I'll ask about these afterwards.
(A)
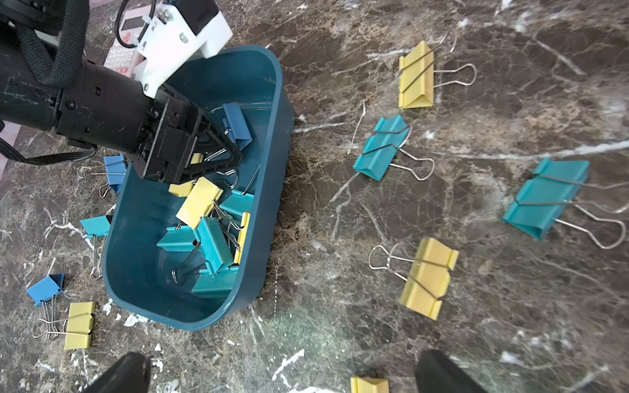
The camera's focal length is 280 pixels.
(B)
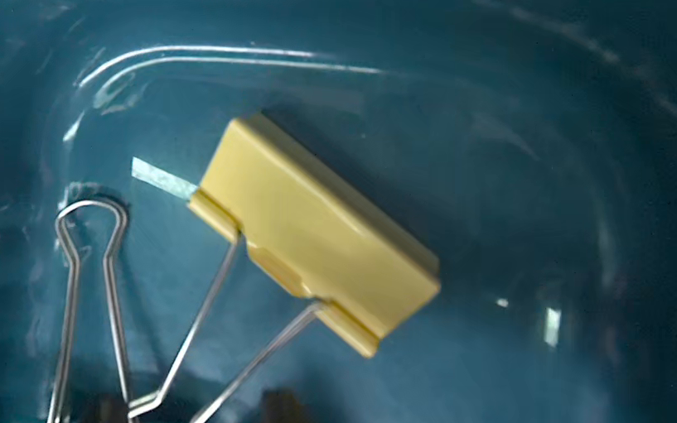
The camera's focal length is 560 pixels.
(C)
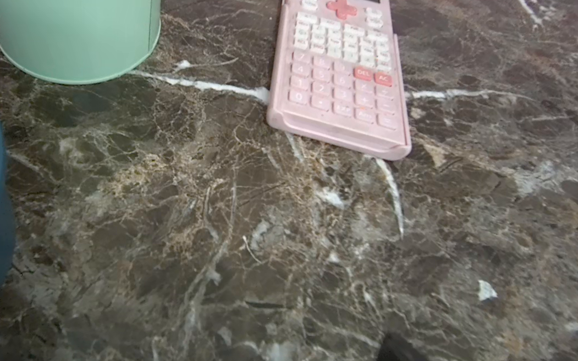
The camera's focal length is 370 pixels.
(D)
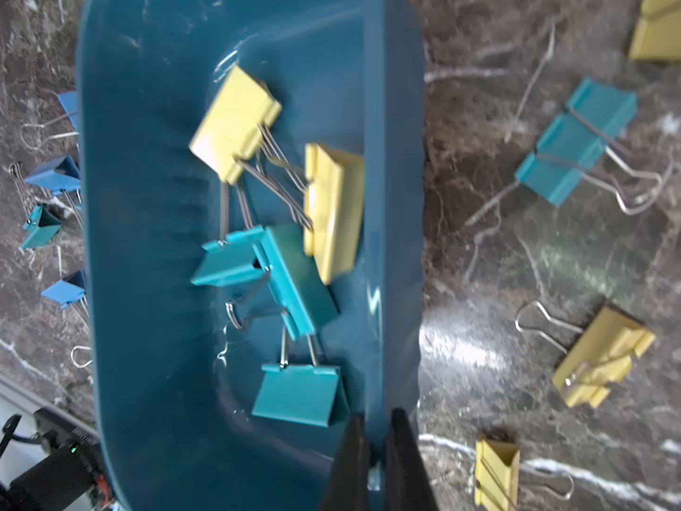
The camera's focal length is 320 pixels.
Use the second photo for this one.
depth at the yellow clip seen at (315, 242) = 12.6 centimetres
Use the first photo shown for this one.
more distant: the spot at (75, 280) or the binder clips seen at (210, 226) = the spot at (75, 280)
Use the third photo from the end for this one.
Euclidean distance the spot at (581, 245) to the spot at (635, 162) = 1.9 centimetres
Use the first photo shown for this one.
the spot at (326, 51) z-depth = 32.4 centimetres
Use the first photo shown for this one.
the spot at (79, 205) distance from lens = 38.6 centimetres
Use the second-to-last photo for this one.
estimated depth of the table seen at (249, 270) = 17.9 centimetres
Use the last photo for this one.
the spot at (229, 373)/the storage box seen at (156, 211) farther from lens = the spot at (229, 373)
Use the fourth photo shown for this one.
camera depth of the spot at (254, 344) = 19.5 centimetres
